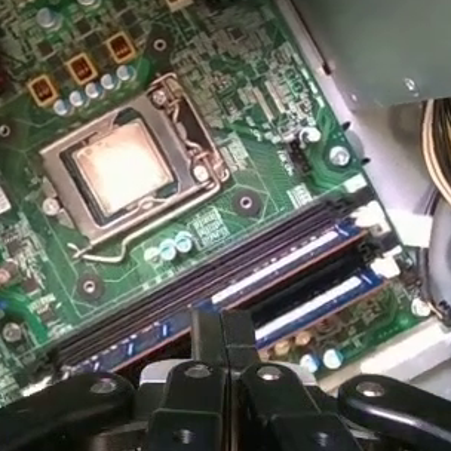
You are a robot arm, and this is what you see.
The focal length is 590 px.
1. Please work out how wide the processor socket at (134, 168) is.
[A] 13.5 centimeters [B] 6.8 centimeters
B
